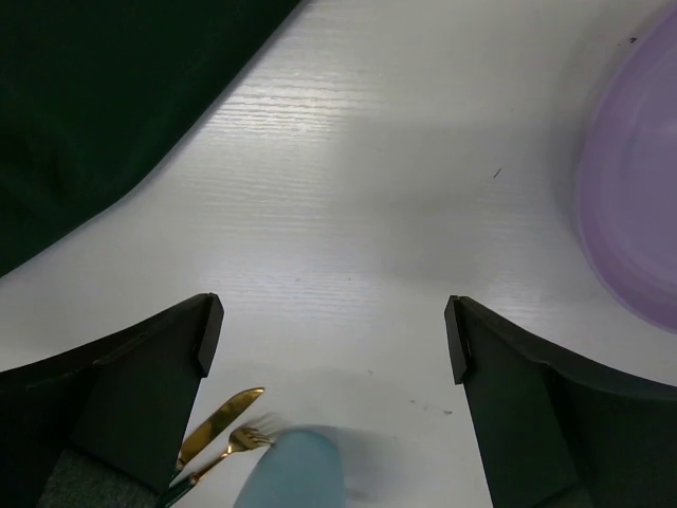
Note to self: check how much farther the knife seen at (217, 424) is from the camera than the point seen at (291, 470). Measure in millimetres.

47 mm

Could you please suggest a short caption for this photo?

Gripper above a tabletop

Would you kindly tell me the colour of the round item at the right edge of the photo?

Light purple

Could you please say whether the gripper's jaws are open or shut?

The gripper's jaws are open.

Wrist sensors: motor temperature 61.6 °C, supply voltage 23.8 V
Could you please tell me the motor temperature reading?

61.6 °C

